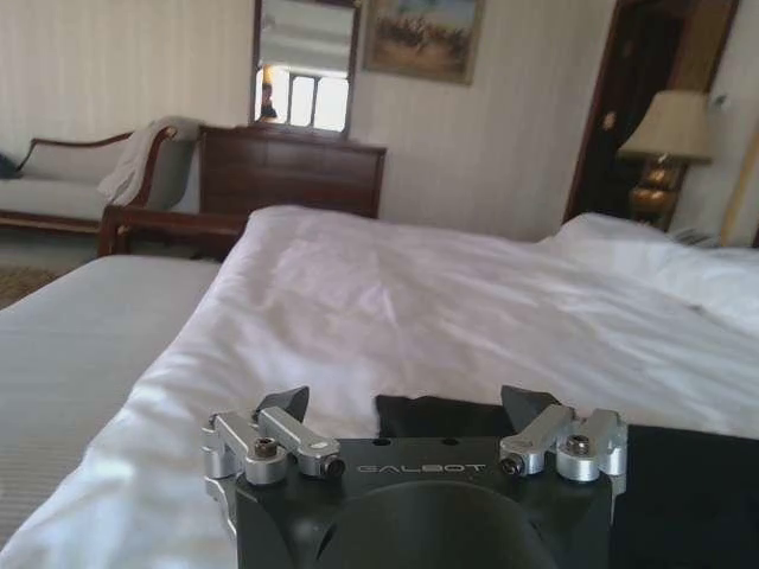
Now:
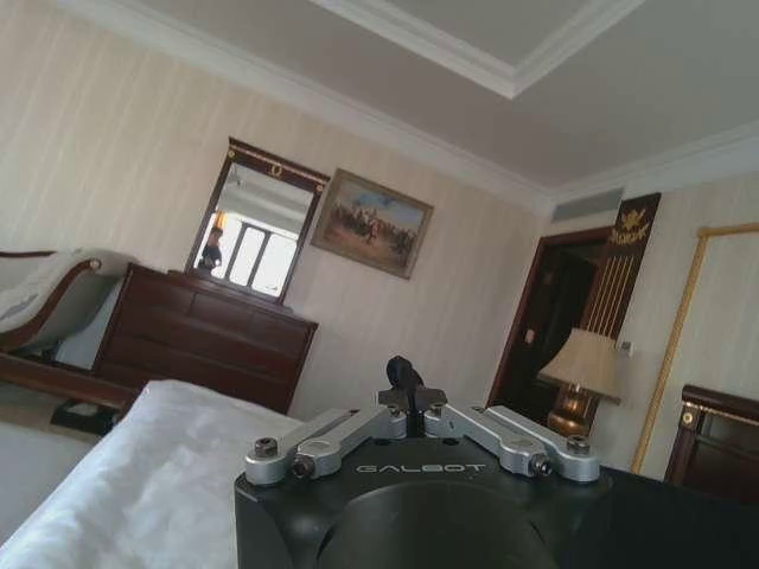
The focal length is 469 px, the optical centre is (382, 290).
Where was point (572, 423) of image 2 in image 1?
[658, 193]
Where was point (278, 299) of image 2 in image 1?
[342, 133]
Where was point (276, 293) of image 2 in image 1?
[339, 128]
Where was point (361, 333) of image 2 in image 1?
[430, 153]
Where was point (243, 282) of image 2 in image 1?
[305, 124]
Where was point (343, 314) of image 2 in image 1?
[409, 137]
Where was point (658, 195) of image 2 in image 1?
out of view
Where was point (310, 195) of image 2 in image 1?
[349, 14]
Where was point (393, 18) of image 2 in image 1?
out of view
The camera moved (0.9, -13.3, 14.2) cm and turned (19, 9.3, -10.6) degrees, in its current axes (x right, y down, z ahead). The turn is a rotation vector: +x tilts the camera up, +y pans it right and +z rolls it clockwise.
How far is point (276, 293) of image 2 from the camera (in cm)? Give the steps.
Same point in image 1: (339, 128)
Lens distortion: small
With the camera's turn undone = (339, 128) rotated by (-19, -9.3, 10.6) degrees = (281, 275)
Disparity in y = 275 - 293 = -18 px
Pixels from centre = 275 - 290 = -15 px
Depth = (focal length * move down - pixels from centre * move ahead) / disparity = (469 * (-13.3) - (-15) * 14.2) / (-18) = (-6237.7 - (-213)) / (-18) = -6024.7 / (-18) = 334.7 cm
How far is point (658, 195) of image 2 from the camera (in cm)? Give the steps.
Same point in image 1: out of view, so can't triangulate
Depth: about 275.5 cm
